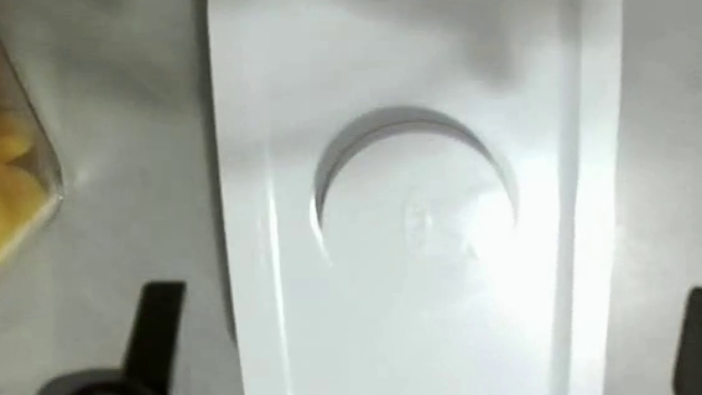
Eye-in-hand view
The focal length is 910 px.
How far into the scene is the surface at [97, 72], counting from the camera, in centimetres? The camera is 27.7 cm from the surface at [97, 72].
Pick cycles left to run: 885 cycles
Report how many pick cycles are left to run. There are 885 pick cycles left to run.
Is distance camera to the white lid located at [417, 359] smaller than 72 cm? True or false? True
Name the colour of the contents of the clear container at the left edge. Yellow-orange.
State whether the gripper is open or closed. The gripper is open, with its dark fingers spread wide apart.
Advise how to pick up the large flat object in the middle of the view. Grip it gently by its edges.
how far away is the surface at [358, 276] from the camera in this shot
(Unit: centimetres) Approximately 29.3 cm.
